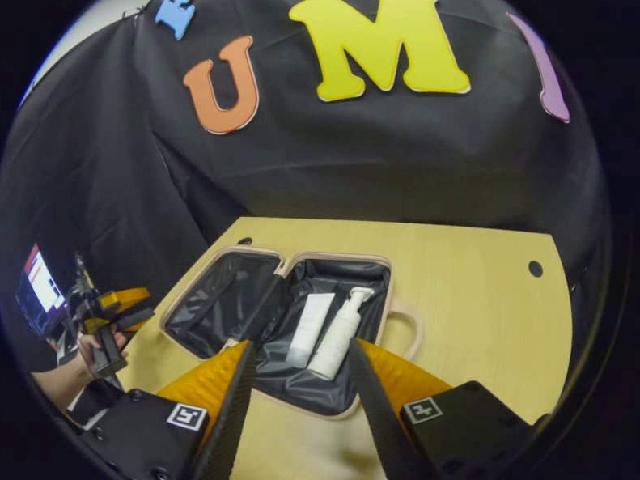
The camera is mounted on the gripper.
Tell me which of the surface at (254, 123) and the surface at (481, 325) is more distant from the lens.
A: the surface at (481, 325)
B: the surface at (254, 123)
B
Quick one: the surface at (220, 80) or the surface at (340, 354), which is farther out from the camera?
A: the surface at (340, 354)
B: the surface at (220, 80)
B
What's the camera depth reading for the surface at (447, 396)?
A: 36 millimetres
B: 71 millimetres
B
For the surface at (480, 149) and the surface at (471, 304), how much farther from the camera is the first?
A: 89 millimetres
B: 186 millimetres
A
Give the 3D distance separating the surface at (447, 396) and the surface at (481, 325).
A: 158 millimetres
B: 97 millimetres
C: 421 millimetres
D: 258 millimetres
C
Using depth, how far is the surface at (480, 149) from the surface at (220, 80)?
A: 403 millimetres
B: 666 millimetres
B
